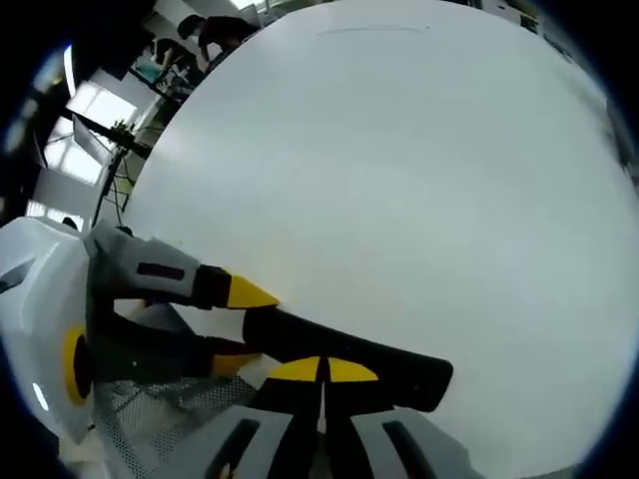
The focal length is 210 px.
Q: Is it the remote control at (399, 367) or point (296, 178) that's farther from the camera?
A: point (296, 178)
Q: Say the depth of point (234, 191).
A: 20.5 centimetres
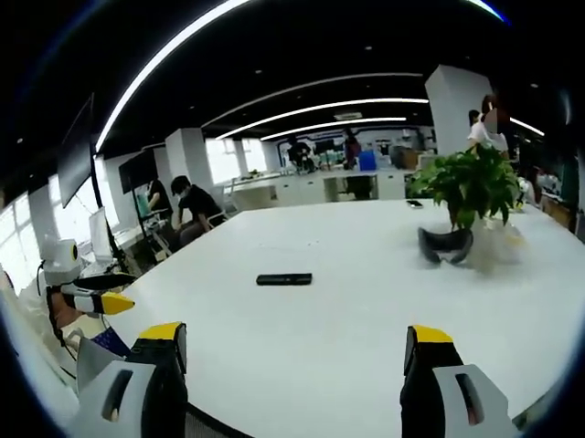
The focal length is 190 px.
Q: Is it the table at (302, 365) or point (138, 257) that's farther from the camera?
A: point (138, 257)
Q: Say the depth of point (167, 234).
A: 198.5 centimetres
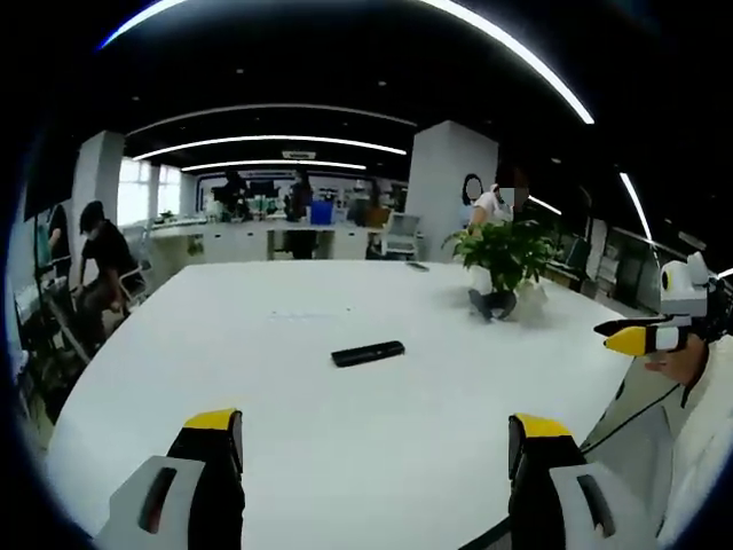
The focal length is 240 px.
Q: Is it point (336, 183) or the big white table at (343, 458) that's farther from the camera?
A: point (336, 183)
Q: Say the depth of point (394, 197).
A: 470.6 centimetres
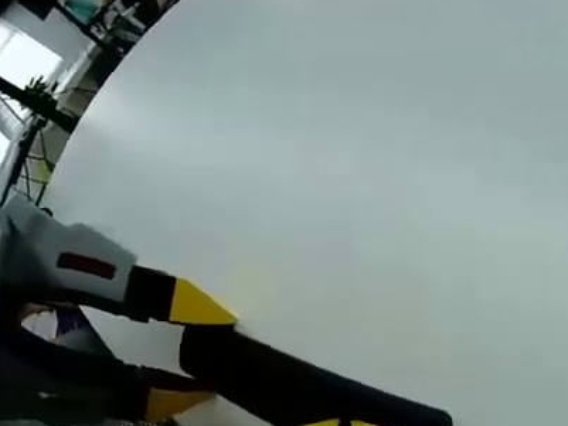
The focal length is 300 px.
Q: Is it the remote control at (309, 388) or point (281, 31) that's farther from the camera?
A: point (281, 31)
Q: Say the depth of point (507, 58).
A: 15.0 centimetres
